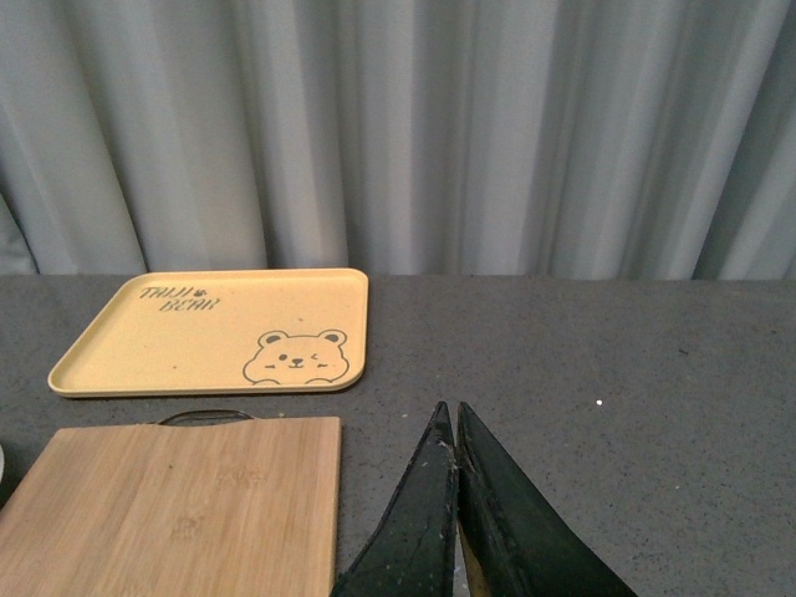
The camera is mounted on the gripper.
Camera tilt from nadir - 59 degrees
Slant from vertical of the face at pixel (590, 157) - 1 degree
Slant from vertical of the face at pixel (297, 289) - 90 degrees
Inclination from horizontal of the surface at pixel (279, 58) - 86 degrees
